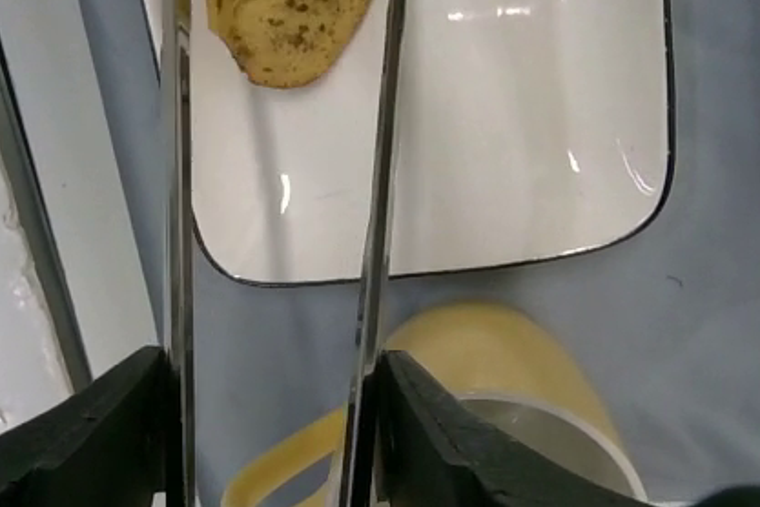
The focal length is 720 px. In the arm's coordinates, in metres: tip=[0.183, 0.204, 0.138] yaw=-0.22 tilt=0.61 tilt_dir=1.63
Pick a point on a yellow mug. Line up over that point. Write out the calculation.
Yellow mug: at (485, 351)
Going straight down, the gripper lands at: (339, 247)
Error right in the image: about 0.048 m
Error up in the image: about -0.016 m
Image right, in the arm's axes = (cos(yaw), sin(yaw)) = (cos(-0.22), sin(-0.22)) = (0.976, -0.218)
Image up, in the arm's axes = (-sin(yaw), cos(yaw)) = (0.218, 0.976)
Move = error right * image right + error up * image up = 0.048 * (0.976, -0.218) + (-0.016) * (0.218, 0.976) = (0.043, -0.026) m
Target = tip + move = (0.183, 0.204) + (0.043, -0.026) = (0.226, 0.178) m
Length of the move = sqrt(0.043^2 + (-0.026)^2) = 0.050 m
Lined up to begin with (within 0.02 m)? 0.050 >= 0.02, so no
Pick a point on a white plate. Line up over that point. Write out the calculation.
White plate: at (533, 150)
Going straight down, the gripper lands at: (339, 247)
Error right in the image: about 0.060 m
Error up in the image: about 0.034 m
Image right, in the arm's axes = (cos(yaw), sin(yaw)) = (cos(-0.22), sin(-0.22)) = (0.976, -0.218)
Image up, in the arm's axes = (-sin(yaw), cos(yaw)) = (0.218, 0.976)
Move = error right * image right + error up * image up = 0.060 * (0.976, -0.218) + 0.034 * (0.218, 0.976) = (0.066, 0.020) m
Target = tip + move = (0.183, 0.204) + (0.066, 0.020) = (0.249, 0.224) m
Length of the move = sqrt(0.066^2 + 0.020^2) = 0.069 m
Lined up to begin with (within 0.02 m)? 0.069 >= 0.02, so no
